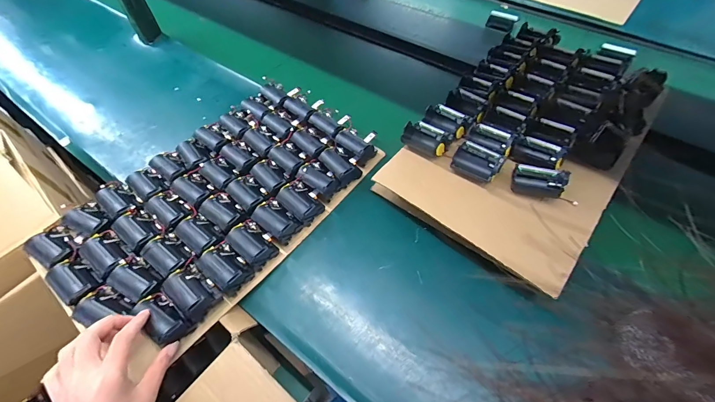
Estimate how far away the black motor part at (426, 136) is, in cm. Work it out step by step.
Opposite edges: (403, 130), (447, 149)
Actual size ≈ 7.8 cm
Apparent size = √((447 - 403)² + (149 - 130)²) = 48 px
Focal length ≈ 330 px
Depth = focal length × actual size / apparent size = 330 × 7.8 / 48 = 53.6 cm
